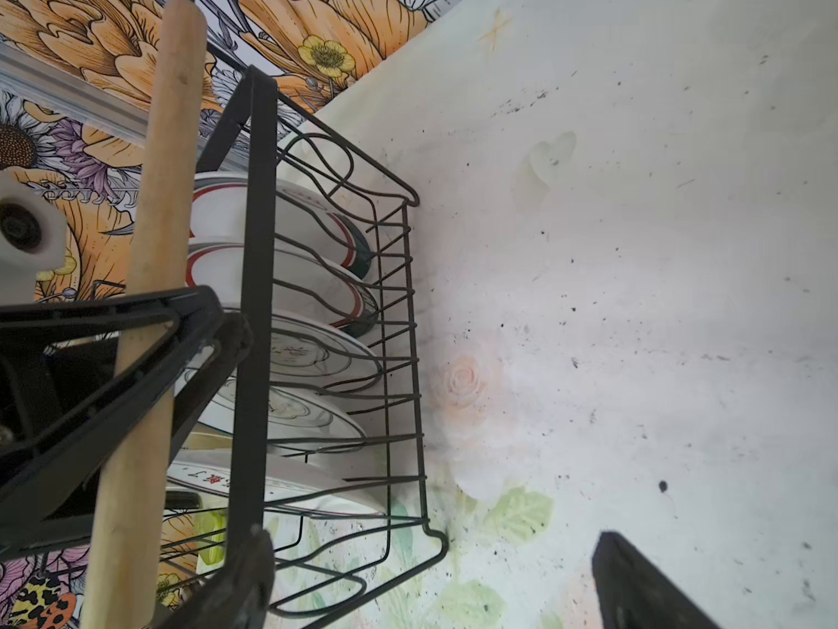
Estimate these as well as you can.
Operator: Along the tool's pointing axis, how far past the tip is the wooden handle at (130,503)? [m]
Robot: 0.03 meters
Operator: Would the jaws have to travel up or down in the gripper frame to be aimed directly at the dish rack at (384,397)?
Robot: Down
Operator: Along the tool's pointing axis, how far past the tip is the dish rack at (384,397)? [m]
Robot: 0.21 meters
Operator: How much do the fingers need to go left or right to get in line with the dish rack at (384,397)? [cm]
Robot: Left: 4 centimeters
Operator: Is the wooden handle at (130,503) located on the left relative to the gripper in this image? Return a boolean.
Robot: True
